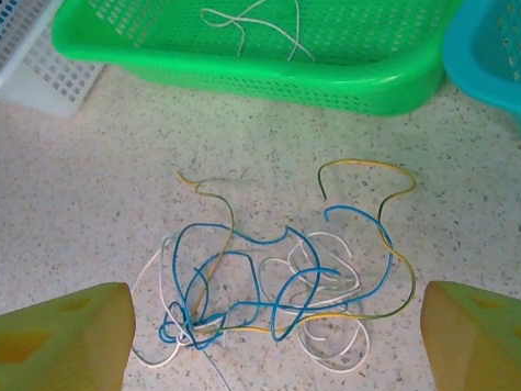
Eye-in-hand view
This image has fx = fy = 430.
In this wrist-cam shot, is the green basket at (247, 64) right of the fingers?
No
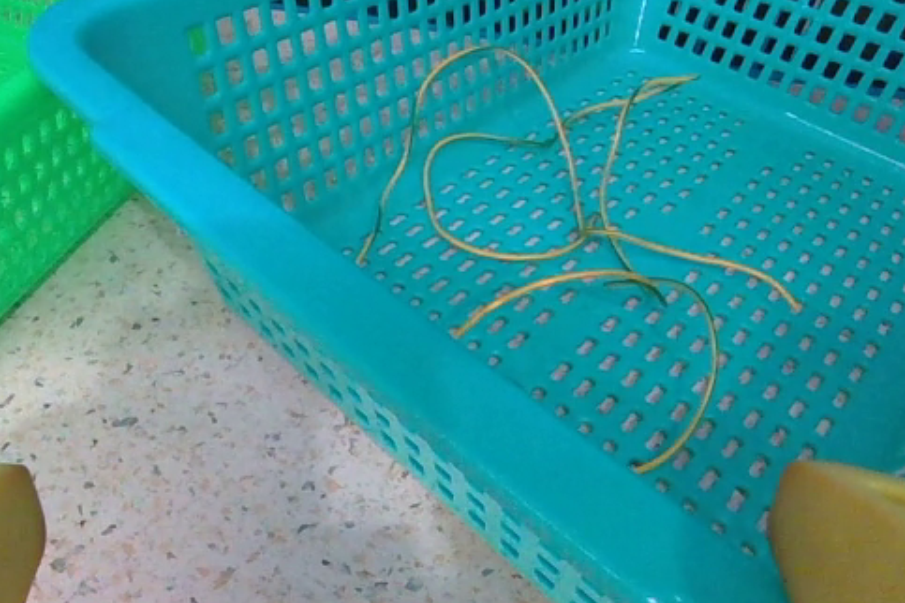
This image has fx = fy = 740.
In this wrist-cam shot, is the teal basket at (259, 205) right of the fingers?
No
